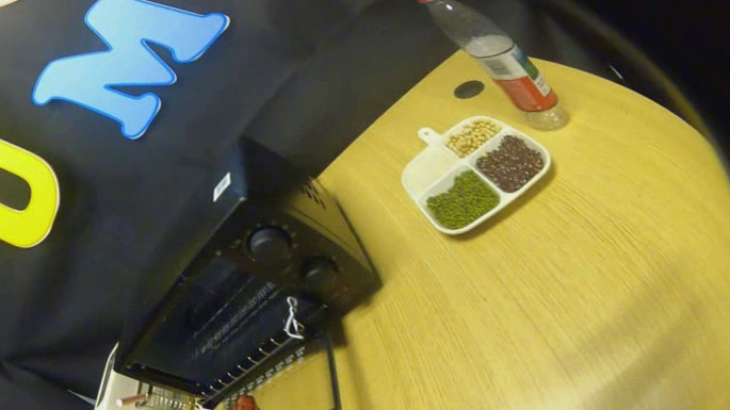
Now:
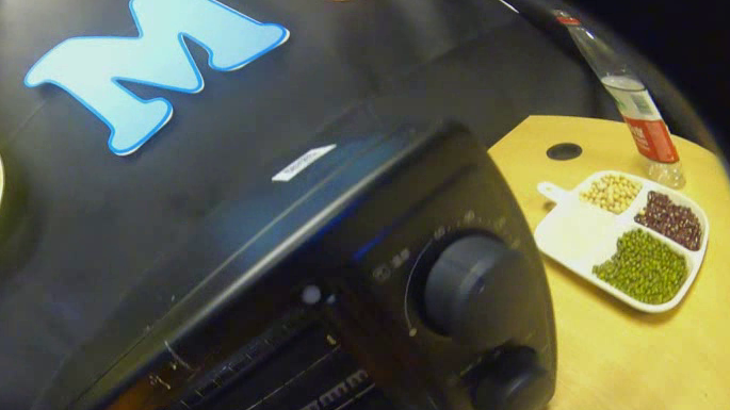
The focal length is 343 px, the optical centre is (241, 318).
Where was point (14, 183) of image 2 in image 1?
[62, 174]
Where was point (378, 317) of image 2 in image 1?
[240, 256]
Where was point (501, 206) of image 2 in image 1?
[274, 215]
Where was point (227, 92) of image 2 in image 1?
[195, 77]
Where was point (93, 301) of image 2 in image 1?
[145, 236]
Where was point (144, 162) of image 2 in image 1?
[151, 140]
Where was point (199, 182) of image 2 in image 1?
[195, 147]
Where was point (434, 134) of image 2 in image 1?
[237, 203]
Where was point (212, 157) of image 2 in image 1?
[198, 128]
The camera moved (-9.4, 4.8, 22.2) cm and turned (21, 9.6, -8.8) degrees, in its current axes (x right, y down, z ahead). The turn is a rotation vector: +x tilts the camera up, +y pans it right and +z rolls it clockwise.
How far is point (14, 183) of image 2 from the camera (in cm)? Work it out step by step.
In image 1: (62, 174)
Lens distortion: too large to triangulate
Depth ≈ 40.4 cm
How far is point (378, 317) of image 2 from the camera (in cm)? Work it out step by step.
In image 1: (240, 256)
Lens distortion: too large to triangulate
Depth ≈ 9.4 cm
